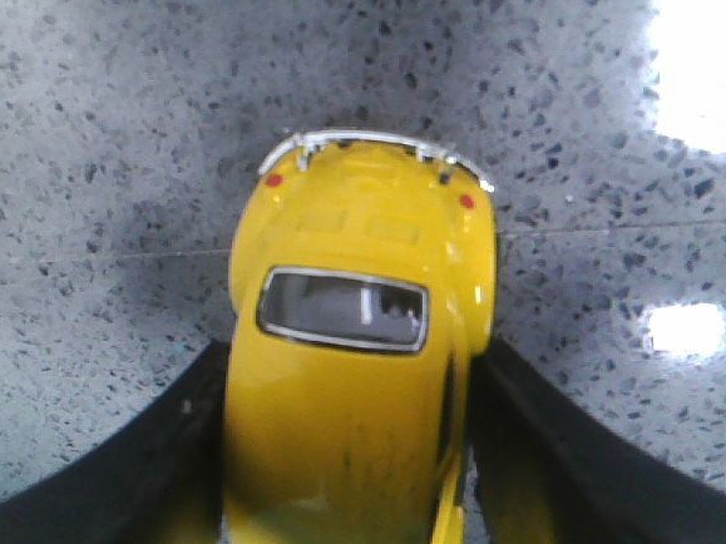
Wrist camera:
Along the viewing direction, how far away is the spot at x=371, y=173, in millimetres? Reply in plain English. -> The spot at x=371, y=173 is at a depth of 103mm.
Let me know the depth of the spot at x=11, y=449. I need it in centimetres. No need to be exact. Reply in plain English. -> The depth of the spot at x=11, y=449 is 17cm.
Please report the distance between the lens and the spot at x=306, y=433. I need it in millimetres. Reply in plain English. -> The estimated depth of the spot at x=306, y=433 from the camera is 90mm.
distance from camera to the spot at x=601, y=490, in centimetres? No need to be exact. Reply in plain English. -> Seen from the camera, the spot at x=601, y=490 lies at a depth of 7cm.
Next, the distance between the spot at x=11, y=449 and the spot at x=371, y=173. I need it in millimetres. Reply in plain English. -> The direct distance between the spot at x=11, y=449 and the spot at x=371, y=173 works out to 131mm.
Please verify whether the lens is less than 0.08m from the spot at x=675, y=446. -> No
